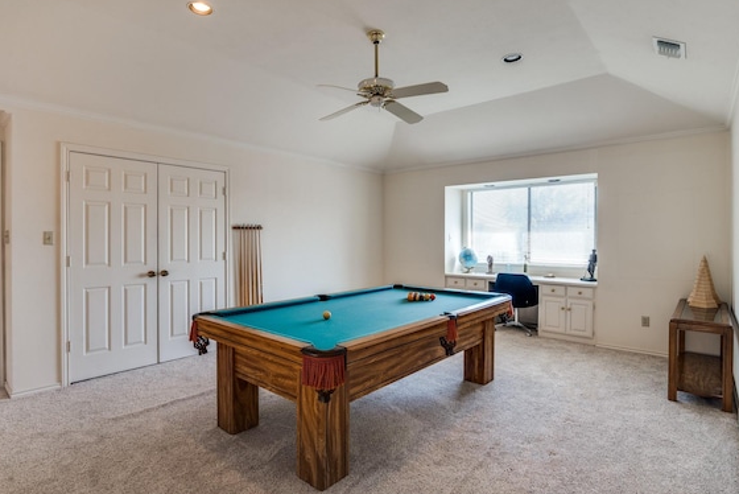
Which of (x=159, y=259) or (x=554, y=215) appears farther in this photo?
(x=554, y=215)

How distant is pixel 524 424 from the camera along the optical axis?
2.89 metres

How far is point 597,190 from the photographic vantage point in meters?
5.16

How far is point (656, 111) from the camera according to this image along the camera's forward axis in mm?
4227

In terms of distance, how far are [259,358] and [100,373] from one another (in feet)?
7.57

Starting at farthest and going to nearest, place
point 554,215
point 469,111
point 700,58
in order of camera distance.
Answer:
point 554,215
point 469,111
point 700,58

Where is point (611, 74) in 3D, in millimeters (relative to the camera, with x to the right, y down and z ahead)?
(2249, -1604, 3864)

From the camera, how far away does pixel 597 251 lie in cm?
506

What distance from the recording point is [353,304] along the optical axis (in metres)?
3.47

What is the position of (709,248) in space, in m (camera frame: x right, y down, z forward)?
(3.48, 0.02, 4.30)

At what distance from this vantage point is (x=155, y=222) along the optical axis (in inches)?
161

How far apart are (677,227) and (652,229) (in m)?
0.22

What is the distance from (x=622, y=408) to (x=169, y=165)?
15.2ft

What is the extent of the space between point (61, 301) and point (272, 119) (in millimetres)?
2741

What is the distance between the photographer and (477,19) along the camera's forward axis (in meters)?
2.82

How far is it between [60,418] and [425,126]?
15.9ft

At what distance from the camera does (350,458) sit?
242 centimetres

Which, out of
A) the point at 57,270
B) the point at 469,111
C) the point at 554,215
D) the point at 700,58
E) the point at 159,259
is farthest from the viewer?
the point at 554,215

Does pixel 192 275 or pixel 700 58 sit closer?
pixel 700 58

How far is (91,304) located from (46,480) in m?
1.89

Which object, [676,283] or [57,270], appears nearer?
[57,270]

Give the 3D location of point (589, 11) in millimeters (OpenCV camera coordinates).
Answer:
(1359, -1462, 2568)

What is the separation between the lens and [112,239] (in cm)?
379
